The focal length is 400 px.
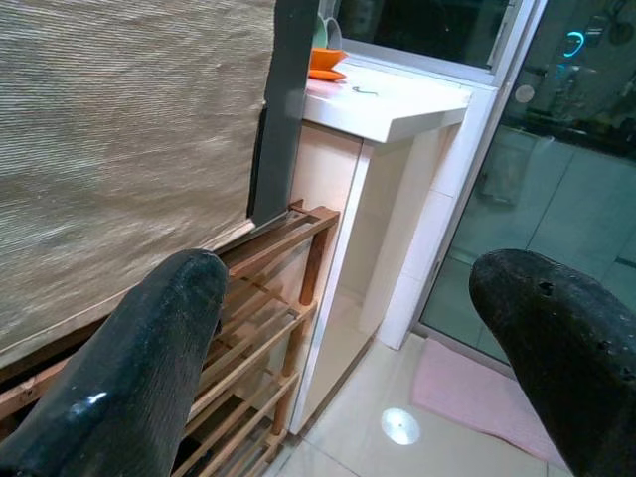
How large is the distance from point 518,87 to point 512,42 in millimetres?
136

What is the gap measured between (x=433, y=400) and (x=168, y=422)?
3.764 feet

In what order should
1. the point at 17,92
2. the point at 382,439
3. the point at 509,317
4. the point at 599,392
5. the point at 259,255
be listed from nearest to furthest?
the point at 599,392, the point at 509,317, the point at 17,92, the point at 259,255, the point at 382,439

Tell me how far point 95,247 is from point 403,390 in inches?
39.71

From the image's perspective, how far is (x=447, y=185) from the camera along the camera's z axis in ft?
3.359

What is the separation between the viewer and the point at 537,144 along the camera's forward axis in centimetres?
104.8

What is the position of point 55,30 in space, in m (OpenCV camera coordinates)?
(-0.142, -0.110, 0.216)

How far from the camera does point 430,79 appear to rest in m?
0.992

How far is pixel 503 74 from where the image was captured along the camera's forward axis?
0.946m

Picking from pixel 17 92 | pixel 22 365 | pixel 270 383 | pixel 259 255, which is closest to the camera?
pixel 17 92

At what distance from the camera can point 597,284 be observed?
0.072 m

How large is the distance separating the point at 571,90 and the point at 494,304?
3.723 feet

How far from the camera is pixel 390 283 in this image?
3.526 feet

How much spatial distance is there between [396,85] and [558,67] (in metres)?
0.409

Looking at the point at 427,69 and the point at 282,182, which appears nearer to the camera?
the point at 282,182

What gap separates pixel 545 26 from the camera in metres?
0.962

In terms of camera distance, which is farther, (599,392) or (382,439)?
(382,439)

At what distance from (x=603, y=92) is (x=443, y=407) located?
2.912 feet

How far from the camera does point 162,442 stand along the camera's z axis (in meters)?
0.067

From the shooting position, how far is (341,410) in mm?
1017

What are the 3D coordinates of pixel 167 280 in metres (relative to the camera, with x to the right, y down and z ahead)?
(-0.029, 0.009, 0.077)

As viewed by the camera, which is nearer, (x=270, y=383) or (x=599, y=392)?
(x=599, y=392)

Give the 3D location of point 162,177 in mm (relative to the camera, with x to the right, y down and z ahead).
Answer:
(-121, -44, 313)
